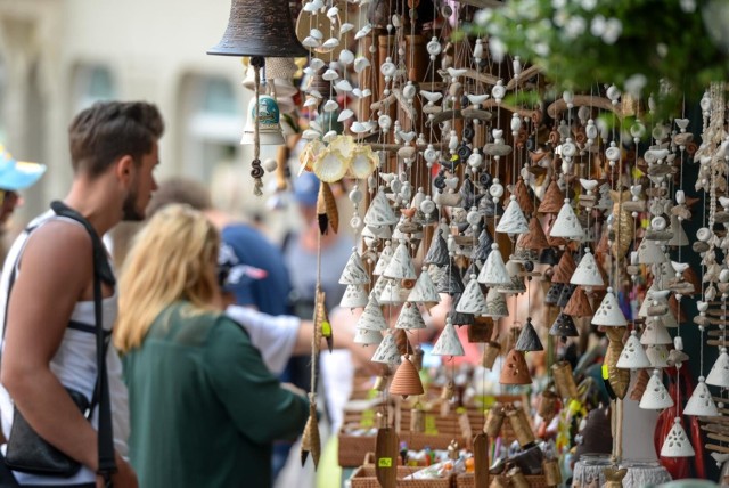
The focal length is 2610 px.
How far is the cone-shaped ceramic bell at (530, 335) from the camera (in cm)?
568.4
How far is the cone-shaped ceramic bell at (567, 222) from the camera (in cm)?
519.9
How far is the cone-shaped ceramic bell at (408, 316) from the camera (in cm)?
552.7
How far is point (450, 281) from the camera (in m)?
5.551
